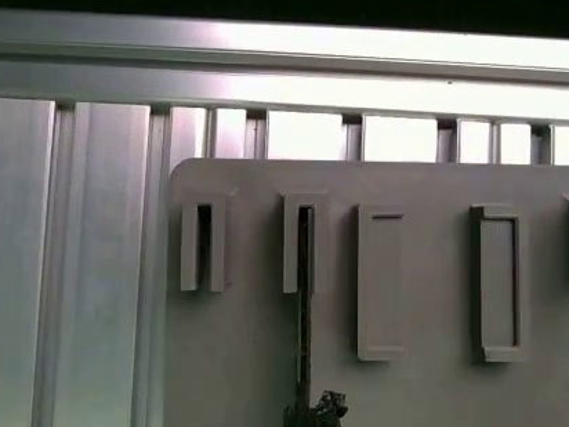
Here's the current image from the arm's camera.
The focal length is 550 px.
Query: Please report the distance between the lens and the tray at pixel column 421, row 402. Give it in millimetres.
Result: Looks like 220 mm.
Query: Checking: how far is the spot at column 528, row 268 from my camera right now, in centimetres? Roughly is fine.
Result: Looks like 22 cm.
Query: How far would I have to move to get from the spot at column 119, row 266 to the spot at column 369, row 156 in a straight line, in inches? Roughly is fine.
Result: Straight line: 4 in.
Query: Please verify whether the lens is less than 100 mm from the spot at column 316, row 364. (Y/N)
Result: N
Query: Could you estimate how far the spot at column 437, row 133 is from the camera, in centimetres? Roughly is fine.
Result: Depth: 23 cm.
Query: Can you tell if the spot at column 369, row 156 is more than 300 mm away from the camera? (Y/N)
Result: N
